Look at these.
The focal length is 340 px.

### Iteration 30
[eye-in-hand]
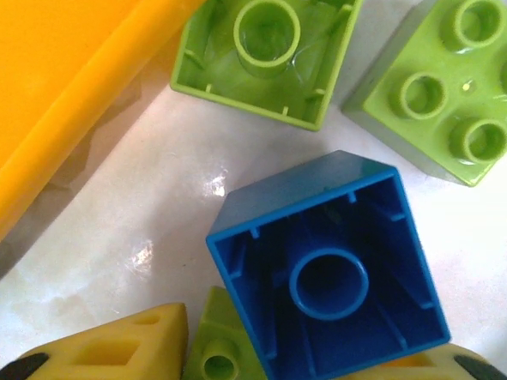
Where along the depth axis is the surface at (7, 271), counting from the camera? The depth is 102 mm.

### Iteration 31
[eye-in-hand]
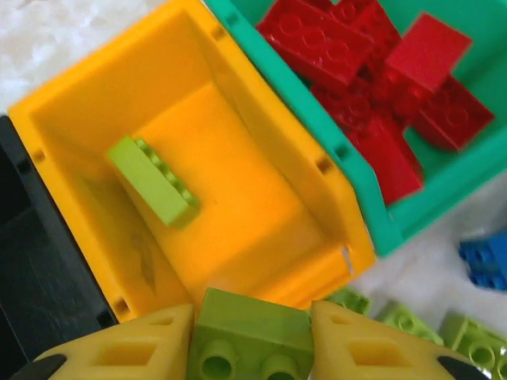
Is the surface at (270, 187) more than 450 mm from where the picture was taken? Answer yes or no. No.
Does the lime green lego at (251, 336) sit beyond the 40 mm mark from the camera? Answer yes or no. Yes.
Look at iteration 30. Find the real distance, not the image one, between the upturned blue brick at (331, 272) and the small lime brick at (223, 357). They're about 36 mm apart.
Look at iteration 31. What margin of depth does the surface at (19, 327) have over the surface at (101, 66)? I'd say 53 mm.

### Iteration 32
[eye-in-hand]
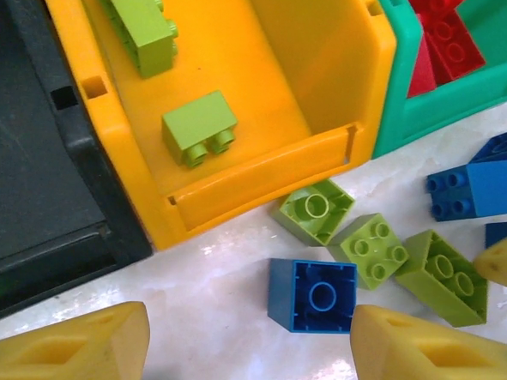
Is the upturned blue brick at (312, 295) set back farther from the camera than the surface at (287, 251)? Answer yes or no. No.

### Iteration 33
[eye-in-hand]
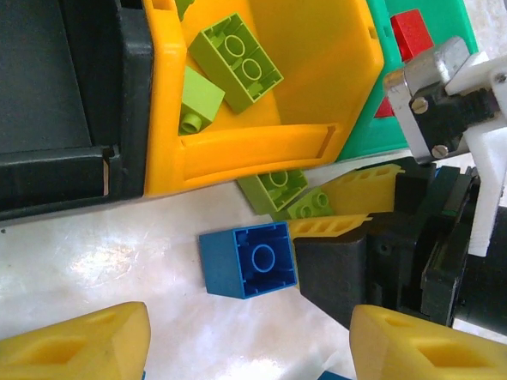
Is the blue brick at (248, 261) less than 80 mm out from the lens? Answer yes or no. No.
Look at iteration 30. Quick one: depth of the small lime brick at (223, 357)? 79 mm.
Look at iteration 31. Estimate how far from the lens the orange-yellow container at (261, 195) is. Its depth is about 233 mm.
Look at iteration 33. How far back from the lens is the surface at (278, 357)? That's 200 mm.
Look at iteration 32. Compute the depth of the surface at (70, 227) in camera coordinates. I'd say 169 mm.
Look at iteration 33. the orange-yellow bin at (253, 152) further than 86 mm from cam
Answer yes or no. Yes.
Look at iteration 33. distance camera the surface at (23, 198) Close to 117 mm.
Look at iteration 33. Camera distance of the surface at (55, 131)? Estimated at 155 mm.
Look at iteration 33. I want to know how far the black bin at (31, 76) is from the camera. Roughly 154 mm from the viewpoint.
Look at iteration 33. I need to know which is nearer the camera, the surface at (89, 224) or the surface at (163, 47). Should be the surface at (163, 47).
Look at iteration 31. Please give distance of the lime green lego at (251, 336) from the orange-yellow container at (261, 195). Around 158 mm.
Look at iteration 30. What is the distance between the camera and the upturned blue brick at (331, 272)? 66 mm, roughly.
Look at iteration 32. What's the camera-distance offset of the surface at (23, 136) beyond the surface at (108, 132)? Depth difference is 65 mm.
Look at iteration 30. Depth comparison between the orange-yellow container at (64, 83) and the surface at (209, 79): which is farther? Probably the surface at (209, 79).
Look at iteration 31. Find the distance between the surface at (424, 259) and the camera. The camera is 220 mm from the surface at (424, 259).
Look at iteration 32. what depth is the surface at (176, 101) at It's about 192 mm away.
